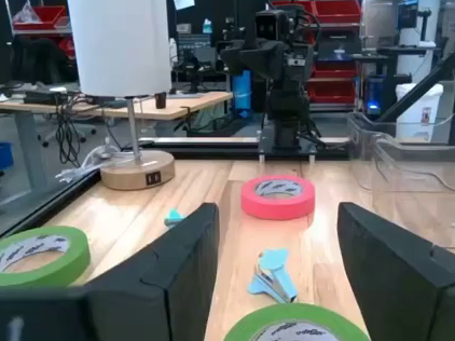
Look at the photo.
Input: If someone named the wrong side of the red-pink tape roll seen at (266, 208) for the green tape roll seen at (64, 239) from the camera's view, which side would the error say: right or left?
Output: Right
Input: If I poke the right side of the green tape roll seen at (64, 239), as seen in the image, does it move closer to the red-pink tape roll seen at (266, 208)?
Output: No
